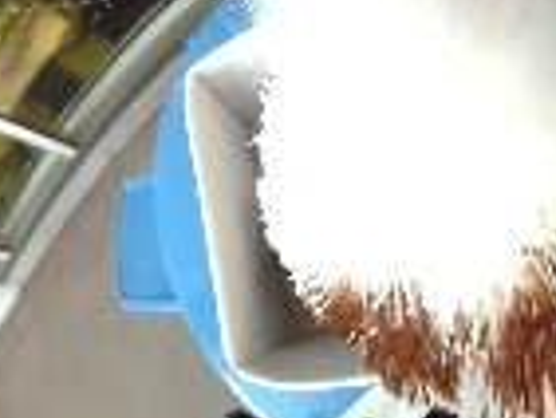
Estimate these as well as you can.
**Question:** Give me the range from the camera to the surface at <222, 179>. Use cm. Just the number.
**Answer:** 31.3

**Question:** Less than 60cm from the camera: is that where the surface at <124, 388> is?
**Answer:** no

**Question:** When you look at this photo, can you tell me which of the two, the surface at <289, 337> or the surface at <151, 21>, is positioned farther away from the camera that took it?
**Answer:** surface at <151, 21>

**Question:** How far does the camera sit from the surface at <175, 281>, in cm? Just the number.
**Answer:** 46.2

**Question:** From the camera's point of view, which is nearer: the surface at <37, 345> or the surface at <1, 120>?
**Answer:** surface at <1, 120>

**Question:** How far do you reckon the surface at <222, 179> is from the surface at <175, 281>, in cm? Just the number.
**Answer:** 23.9

